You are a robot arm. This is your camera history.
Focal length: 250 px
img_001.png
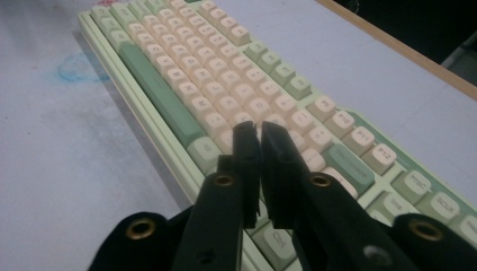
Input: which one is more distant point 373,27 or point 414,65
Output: Point 373,27
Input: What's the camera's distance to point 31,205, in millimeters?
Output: 146mm
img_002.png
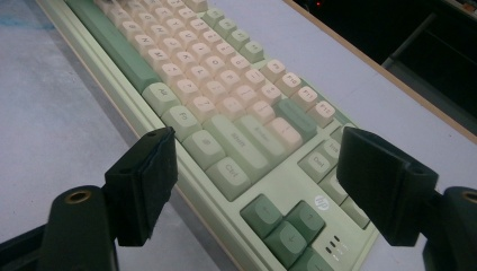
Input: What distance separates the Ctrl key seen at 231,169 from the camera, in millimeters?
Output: 142mm
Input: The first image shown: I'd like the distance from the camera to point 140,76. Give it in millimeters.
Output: 194mm
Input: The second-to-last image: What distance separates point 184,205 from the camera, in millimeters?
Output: 163mm
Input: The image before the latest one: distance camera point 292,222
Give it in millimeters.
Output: 80mm
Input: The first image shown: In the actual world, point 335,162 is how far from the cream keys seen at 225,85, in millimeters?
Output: 104mm
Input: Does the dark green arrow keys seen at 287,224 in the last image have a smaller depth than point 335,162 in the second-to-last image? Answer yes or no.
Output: Yes
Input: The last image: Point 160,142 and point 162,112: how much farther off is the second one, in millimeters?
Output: 73mm
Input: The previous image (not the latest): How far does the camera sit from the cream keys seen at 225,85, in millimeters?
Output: 204mm
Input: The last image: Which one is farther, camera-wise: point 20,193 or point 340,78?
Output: Point 340,78
